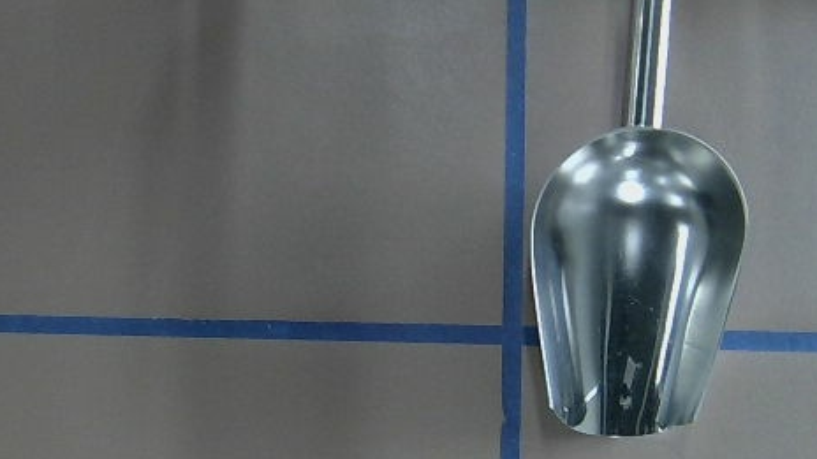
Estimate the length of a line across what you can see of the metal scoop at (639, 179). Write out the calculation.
Physical size ≈ 8.2 cm
Edge pixels: (561, 164), (743, 199)
Apparent size = √((743 − 561)² + (199 − 164)²) = 185 px
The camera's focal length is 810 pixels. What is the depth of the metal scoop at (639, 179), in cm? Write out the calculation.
Distance = focal length × physical size ÷ apparent size = 810 × 8.2 ÷ 185 = 35.9 cm
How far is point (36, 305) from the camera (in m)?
0.446
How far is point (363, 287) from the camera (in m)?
0.429
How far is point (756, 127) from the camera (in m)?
0.416
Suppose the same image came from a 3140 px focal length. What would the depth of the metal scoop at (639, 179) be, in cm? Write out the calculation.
Distance = focal length × physical size ÷ apparent size = 3140 × 8.2 ÷ 185 = 139.2 cm
